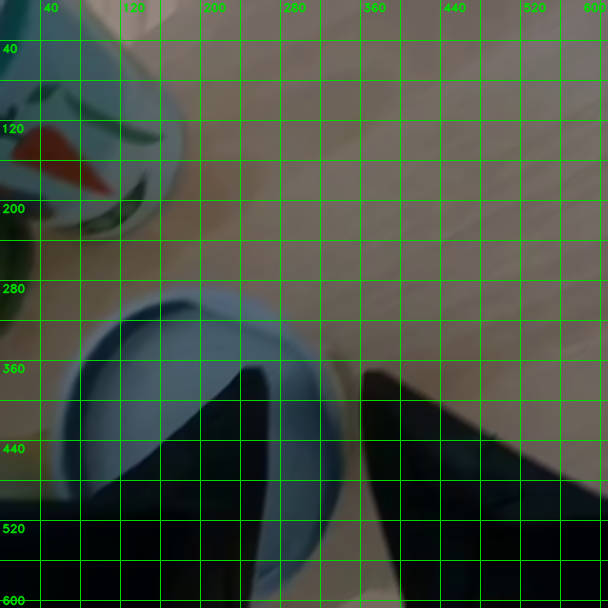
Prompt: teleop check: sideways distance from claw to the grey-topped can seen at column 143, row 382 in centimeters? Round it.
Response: left by 4 centimetres

